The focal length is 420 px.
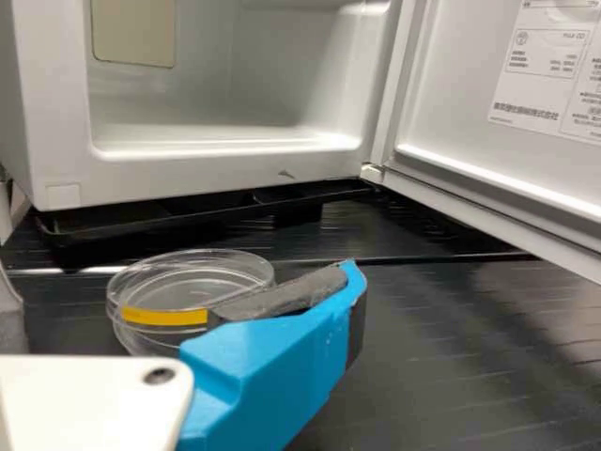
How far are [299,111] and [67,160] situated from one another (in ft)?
1.05

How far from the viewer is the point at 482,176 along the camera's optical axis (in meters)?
0.33

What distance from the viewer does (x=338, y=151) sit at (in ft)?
1.45

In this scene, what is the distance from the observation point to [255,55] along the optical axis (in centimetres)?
58.2

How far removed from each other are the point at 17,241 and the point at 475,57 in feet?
1.23

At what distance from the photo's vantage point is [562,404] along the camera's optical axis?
219 mm

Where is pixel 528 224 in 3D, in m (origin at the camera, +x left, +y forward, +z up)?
(-0.167, 0.307, -0.001)

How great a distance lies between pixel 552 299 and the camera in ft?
1.08

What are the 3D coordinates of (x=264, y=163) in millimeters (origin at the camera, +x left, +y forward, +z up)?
(30, 378, 53)

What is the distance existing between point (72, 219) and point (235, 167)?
129 millimetres

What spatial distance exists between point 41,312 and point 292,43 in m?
0.41

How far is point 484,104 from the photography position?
13.04 inches

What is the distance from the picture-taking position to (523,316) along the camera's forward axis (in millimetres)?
299

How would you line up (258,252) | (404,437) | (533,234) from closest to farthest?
(404,437), (533,234), (258,252)

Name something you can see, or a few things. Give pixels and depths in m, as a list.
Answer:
- dish (189, 286): 0.273 m
- incubator (236, 122): 0.494 m

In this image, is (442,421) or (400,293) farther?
(400,293)

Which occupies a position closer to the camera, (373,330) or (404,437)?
(404,437)

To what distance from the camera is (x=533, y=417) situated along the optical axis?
0.21m
